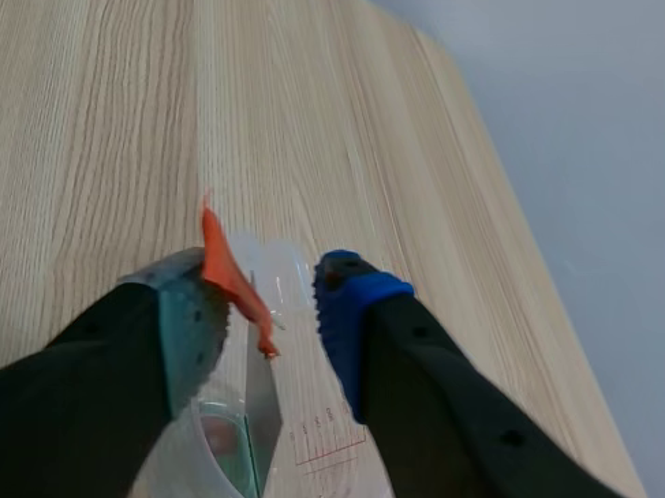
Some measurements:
the thin metal strip at (262,411) range from camera - 28.2 centimeters
3D dist the spot at (268,12) to the spot at (118,124) - 24.9 centimeters
distance from camera to the spot at (544,158) - 77.4 centimeters
distance the thin metal strip at (262,411) to the spot at (523,27) - 62.5 centimeters
